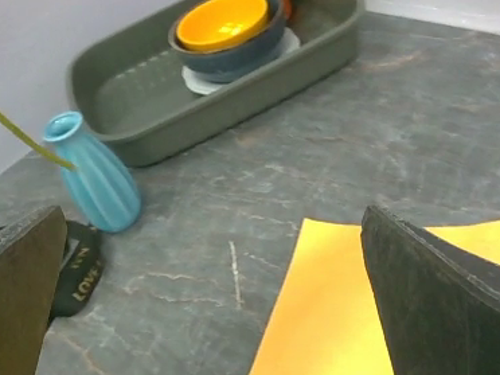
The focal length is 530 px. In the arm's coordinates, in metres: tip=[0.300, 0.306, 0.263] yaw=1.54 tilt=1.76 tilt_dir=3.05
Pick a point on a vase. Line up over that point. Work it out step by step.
Vase: at (101, 184)
Going straight down, the gripper lands: below the image
Offset right in the image ≈ -0.162 m
Offset up in the image ≈ 0.250 m
Image right, in the arm's axes = (cos(yaw), sin(yaw)) = (cos(1.54), sin(1.54)) = (0.031, 1.000)
Image up, in the arm's axes = (-sin(yaw), cos(yaw)) = (-1.000, 0.031)
Move = offset right × image right + offset up × image up = -0.162 × (0.031, 1.000) + 0.250 × (-1.000, 0.031) = (-0.255, -0.154) m
Goal = tip + move = (0.300, 0.306) + (-0.255, -0.154) = (0.045, 0.152) m
Length of the move = √((-0.255)² + (-0.154)²) = 0.298 m
Lined up already (within 0.02 m)? 0.298 ≥ 0.02, so no
